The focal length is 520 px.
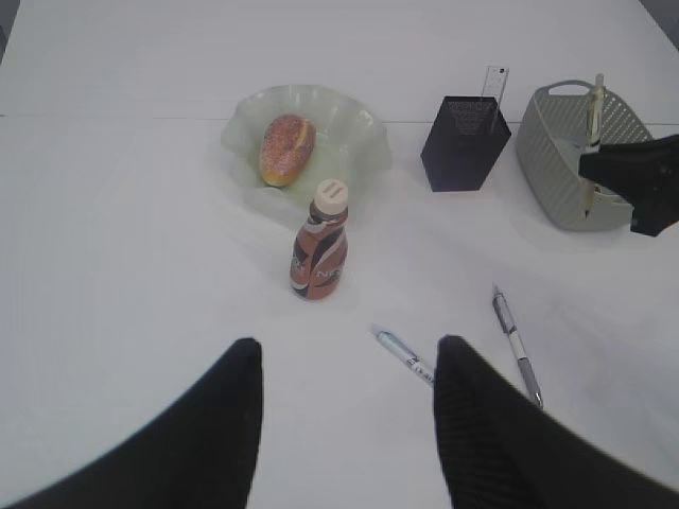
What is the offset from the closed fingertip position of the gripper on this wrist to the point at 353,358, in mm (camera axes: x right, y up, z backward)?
(12, -99, -443)

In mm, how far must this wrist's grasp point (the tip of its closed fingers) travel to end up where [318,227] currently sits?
383

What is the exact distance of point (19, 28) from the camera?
786 mm

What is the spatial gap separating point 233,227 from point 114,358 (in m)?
0.20

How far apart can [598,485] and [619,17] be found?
4.019ft

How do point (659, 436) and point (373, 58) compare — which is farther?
point (373, 58)

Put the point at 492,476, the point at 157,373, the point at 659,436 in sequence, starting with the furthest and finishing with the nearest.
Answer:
the point at 659,436
the point at 157,373
the point at 492,476

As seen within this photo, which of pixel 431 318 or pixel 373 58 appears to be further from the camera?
pixel 373 58

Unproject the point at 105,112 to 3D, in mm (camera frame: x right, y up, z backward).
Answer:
(-319, 169, -715)

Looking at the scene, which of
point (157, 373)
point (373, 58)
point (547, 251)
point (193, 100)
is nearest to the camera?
point (157, 373)

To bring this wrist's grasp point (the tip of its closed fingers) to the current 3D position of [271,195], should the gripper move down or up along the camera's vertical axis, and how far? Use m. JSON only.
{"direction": "up", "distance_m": 0.084}

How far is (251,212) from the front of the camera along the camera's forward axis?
65.5 cm

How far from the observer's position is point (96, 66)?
0.76 m

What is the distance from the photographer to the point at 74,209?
620mm

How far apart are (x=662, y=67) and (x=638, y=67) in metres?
0.06

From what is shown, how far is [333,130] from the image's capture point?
74.3 cm

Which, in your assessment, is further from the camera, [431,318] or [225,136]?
[225,136]

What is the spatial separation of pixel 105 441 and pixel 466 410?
0.48 meters

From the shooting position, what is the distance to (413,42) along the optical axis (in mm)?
912

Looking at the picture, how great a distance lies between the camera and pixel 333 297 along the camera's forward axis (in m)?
0.60

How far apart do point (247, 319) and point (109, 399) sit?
0.15 m

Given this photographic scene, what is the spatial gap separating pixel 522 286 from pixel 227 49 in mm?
570

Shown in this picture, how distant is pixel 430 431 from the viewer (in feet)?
1.75

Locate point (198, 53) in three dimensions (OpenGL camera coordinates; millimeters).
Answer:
(-219, 285, -813)

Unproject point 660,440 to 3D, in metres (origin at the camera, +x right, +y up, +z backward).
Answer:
(0.342, -0.217, -0.562)

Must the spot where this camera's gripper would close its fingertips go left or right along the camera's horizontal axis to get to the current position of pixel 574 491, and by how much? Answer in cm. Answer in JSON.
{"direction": "right", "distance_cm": 2.6}

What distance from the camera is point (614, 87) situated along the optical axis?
92.3 centimetres
